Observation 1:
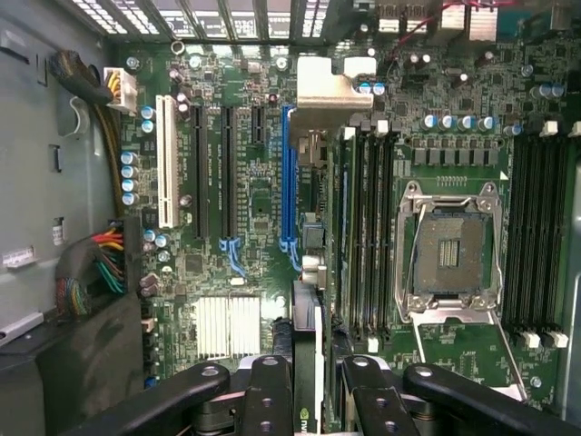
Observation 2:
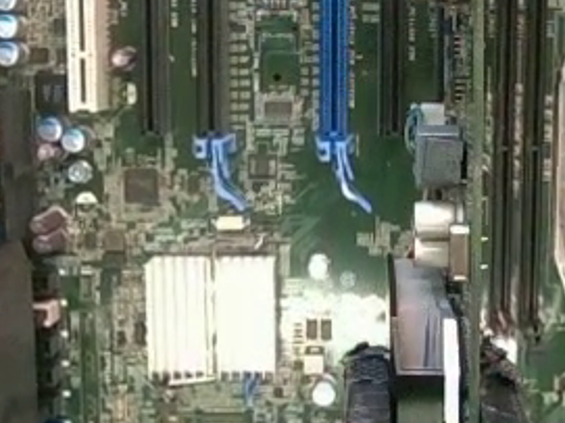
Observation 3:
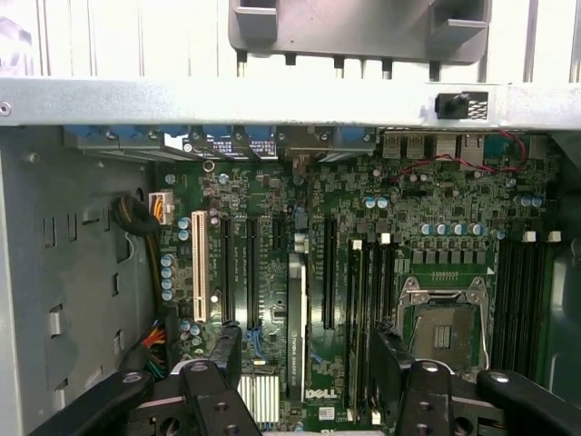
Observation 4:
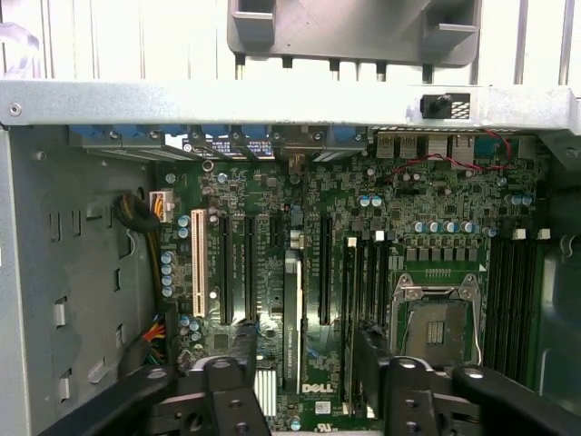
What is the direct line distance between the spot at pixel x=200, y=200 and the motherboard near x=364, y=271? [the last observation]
roughly 14.6 centimetres
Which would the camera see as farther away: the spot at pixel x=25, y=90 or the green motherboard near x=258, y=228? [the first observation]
the green motherboard near x=258, y=228
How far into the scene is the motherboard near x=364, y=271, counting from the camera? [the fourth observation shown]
roughly 29.5 centimetres
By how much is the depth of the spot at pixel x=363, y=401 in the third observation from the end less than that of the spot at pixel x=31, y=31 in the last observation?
15.8 centimetres
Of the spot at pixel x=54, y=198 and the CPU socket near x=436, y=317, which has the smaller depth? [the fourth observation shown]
the spot at pixel x=54, y=198
